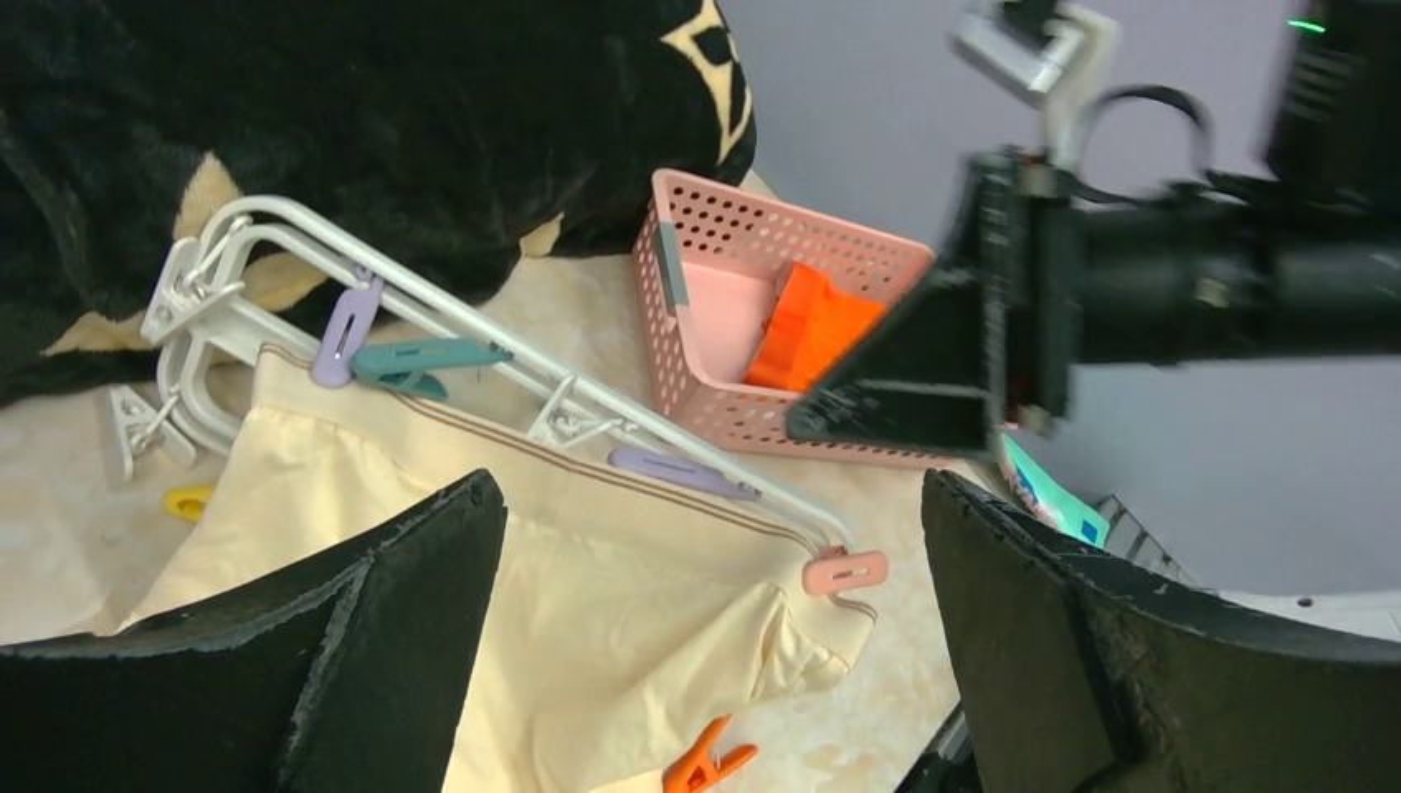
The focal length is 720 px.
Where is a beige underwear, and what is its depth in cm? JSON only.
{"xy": [658, 626], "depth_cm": 31.0}
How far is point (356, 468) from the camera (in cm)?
28.1
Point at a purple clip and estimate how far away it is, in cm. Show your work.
Location: (658, 466)
Opposite edges: (609, 453), (761, 494)
Size in pixels = √((761 - 609)² + (494 - 453)²) = 157 px
True size ≈ 7.7 cm
Distance from the camera = focal length × true size / size in pixels = 720 × 7.7 / 157 = 35.3 cm
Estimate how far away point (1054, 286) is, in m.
0.226
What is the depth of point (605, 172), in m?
0.500
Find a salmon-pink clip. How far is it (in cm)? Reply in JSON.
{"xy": [843, 570], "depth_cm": 31.3}
